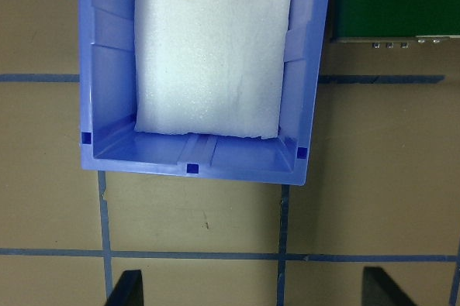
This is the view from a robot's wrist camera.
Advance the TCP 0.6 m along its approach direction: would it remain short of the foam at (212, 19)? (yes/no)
No.
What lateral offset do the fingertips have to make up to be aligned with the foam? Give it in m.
Left: 0.024 m.
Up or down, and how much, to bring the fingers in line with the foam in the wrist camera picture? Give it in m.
Up: 0.169 m.
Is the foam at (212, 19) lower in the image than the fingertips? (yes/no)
No.
